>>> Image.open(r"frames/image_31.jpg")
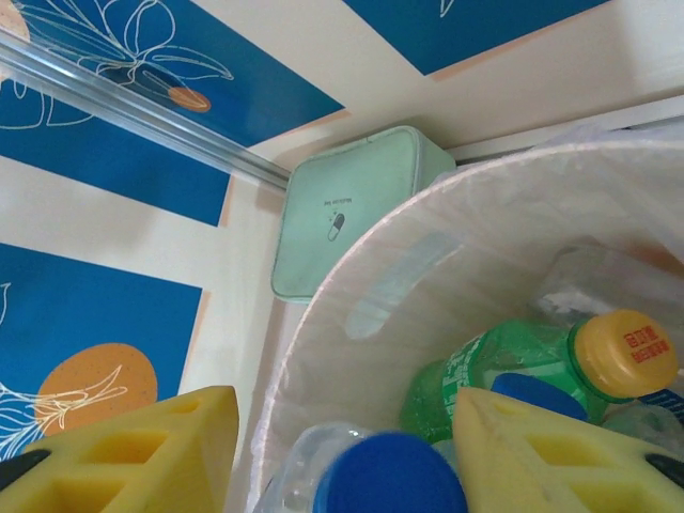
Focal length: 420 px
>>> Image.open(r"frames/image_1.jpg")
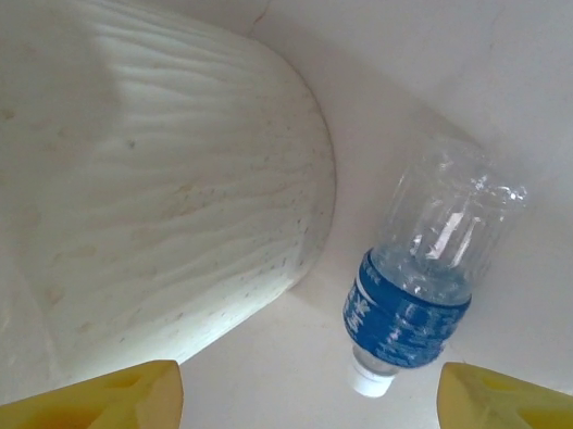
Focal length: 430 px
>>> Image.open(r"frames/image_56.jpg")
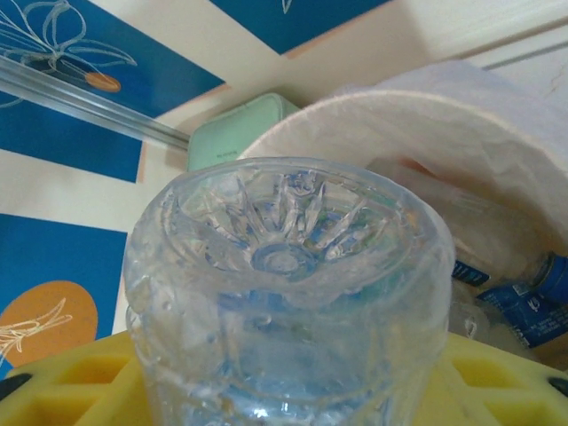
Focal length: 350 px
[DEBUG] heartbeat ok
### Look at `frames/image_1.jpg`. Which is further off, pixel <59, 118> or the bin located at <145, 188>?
the bin located at <145, 188>

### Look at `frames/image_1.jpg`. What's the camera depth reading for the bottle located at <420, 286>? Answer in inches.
8.8 inches

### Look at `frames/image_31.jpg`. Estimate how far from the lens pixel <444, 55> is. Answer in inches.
16.2 inches

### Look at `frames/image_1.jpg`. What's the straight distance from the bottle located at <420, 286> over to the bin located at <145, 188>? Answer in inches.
5.7 inches

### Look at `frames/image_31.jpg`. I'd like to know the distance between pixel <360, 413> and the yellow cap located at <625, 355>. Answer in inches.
6.0 inches

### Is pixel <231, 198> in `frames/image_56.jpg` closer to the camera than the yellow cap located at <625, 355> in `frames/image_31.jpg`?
yep

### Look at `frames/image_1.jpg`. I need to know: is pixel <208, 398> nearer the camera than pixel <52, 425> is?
nope

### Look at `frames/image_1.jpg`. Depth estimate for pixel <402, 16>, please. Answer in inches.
10.1 inches

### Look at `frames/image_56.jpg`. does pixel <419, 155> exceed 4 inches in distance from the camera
yep

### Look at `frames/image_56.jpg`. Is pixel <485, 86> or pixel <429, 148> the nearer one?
pixel <485, 86>

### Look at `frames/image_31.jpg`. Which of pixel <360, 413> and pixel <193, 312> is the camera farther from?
pixel <193, 312>

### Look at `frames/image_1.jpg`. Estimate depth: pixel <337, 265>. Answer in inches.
12.3 inches

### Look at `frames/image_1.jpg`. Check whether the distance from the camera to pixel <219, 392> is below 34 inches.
yep

